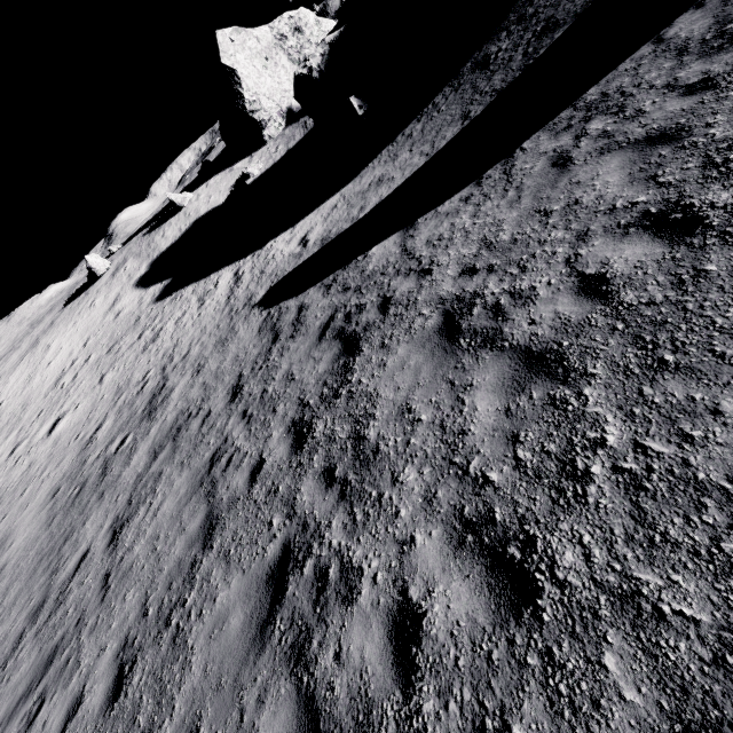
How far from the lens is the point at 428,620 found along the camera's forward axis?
10.0 ft

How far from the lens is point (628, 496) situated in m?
2.71

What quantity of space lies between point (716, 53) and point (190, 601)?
1142 cm

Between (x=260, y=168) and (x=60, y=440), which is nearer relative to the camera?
(x=60, y=440)

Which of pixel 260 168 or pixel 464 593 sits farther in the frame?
pixel 260 168

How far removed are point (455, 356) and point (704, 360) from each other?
2.60 m

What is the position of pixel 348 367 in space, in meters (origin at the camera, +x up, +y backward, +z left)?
(-0.01, -6.92, 0.34)

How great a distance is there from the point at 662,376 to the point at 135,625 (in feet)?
25.5

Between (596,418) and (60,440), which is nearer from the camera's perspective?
(596,418)

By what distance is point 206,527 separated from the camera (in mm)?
6301

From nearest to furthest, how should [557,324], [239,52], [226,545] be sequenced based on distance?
[557,324] < [226,545] < [239,52]

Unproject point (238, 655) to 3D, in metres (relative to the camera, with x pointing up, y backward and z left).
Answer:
(-3.21, -4.07, 1.42)

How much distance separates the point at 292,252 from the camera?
16.3m

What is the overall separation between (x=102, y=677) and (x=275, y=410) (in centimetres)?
476

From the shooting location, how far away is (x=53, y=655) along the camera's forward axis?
6688mm

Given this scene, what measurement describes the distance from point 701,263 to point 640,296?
543mm

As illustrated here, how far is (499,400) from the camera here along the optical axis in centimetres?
409

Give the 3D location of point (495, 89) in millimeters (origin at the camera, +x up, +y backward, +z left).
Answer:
(9280, -12297, -4323)

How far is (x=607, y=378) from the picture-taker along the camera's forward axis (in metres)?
3.43

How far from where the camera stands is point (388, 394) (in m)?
5.52

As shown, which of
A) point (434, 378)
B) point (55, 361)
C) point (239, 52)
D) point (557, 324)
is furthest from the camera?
point (239, 52)

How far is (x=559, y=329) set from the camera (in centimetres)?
420

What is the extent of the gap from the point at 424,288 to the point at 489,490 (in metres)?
4.49
